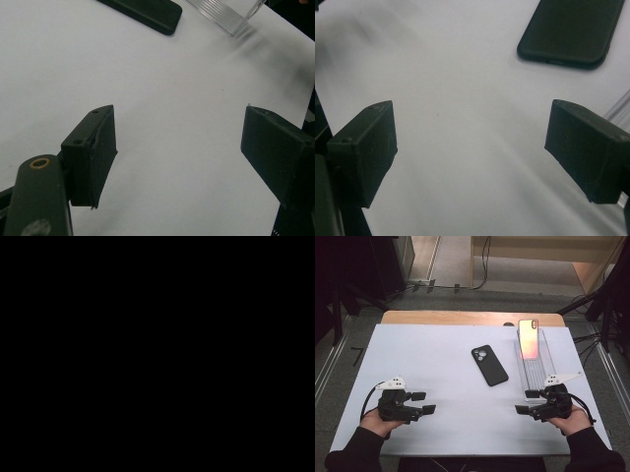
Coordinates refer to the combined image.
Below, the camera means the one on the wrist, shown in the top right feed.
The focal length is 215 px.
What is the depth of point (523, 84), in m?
0.201
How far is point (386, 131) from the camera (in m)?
0.090
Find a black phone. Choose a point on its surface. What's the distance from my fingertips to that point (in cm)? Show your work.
Where the fingertips would meet: pixel (473, 130), depth ≈ 11.2 cm
Black phone: pixel (571, 29), depth ≈ 20.1 cm
Ahead = object depth - fingertip depth = 20.1 - 11.2 = 8.9 cm
Right of the fingertips ≈ 10.0 cm
Down from the fingertips ≈ -9.0 cm
Total distance = √(ahead² + right² + down²) = √(8.9² + 10.0² + (-9.0)²) = 16.1 cm
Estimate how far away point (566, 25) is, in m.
0.204
